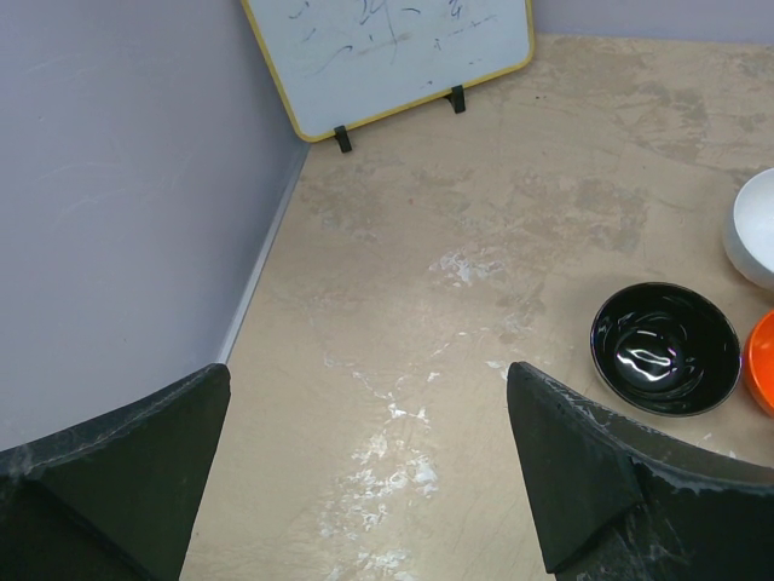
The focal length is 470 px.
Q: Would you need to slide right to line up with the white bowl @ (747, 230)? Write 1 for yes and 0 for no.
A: 1
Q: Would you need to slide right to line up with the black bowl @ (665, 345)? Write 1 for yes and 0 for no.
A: 1
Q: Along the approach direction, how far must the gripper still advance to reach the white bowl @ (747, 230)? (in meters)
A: Approximately 0.245 m.
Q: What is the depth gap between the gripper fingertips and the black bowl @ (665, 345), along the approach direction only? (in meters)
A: Close to 0.161 m.
